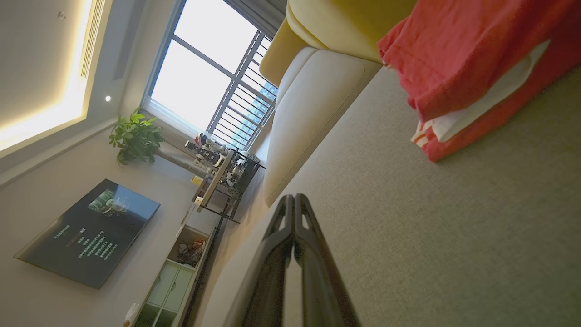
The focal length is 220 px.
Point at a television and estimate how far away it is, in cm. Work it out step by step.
Location: (91, 231)
Endpoints: (56, 274), (120, 185)
Apparent size = √((120 - 56)² + (274 - 185)²) = 110 px
True size ≈ 116.0 cm
Depth = focal length × true size / apparent size = 220 × 116.0 / 110 = 232.0 cm
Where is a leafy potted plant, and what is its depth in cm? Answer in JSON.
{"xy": [136, 140], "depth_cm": 321.7}
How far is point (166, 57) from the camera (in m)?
3.603
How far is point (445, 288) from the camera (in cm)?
14.4
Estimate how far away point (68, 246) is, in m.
2.062
